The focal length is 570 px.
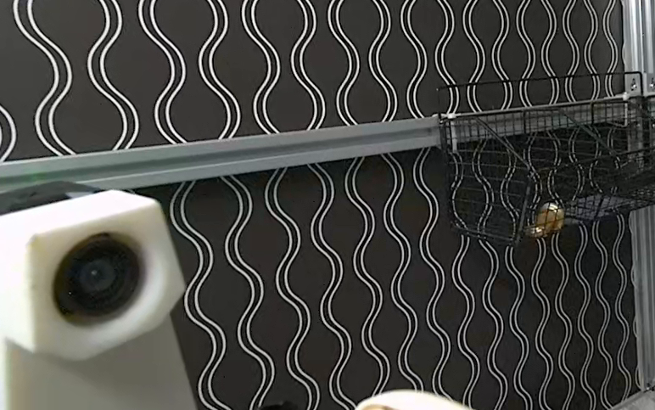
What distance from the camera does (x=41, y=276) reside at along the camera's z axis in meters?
0.14

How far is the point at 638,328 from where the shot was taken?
0.81 metres

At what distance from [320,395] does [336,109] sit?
0.28 metres

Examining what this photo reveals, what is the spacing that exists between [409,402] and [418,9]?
57.6cm

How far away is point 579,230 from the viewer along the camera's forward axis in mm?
751

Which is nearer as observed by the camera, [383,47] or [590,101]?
[383,47]

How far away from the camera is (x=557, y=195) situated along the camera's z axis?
0.72 meters

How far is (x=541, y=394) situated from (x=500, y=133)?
355 millimetres

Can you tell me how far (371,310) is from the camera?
0.65m

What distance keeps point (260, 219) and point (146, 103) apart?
135 millimetres

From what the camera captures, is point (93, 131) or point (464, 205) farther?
point (464, 205)

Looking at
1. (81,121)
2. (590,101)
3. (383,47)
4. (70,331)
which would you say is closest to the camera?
(70,331)

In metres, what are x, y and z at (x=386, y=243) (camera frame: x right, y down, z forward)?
(0.071, 0.040, 0.646)

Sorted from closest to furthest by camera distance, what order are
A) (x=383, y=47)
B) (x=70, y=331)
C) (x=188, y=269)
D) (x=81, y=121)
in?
(x=70, y=331) < (x=81, y=121) < (x=188, y=269) < (x=383, y=47)

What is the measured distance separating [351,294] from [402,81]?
0.23m

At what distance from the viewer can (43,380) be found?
159mm

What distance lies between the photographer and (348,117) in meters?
0.61

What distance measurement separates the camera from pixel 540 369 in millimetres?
744

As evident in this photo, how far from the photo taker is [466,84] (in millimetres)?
659

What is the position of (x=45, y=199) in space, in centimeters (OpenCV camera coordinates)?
(-6.5, -0.1, 16.7)

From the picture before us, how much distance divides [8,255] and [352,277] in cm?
50.2

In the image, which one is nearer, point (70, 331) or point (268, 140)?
point (70, 331)

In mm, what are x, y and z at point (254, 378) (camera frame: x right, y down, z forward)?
(-62, 161, 609)
